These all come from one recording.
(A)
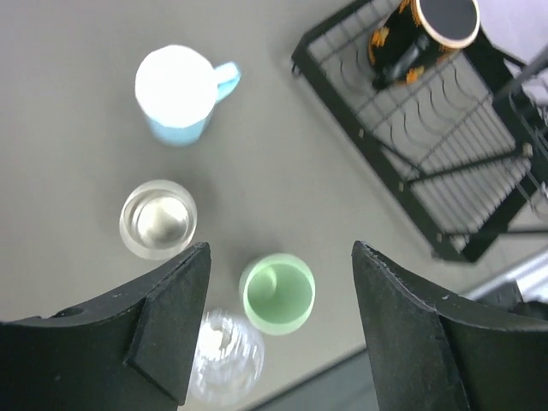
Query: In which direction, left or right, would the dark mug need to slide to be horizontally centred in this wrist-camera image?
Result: Left.
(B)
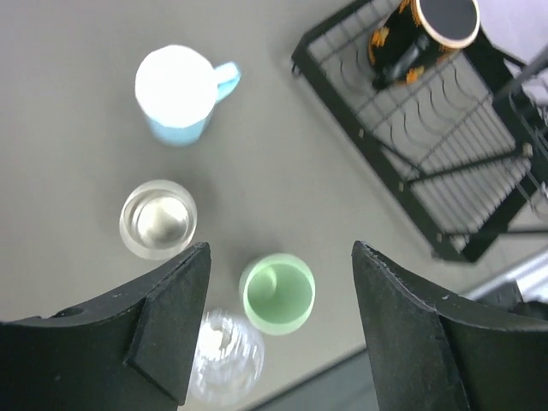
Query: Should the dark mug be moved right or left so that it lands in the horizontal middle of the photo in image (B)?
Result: Left.
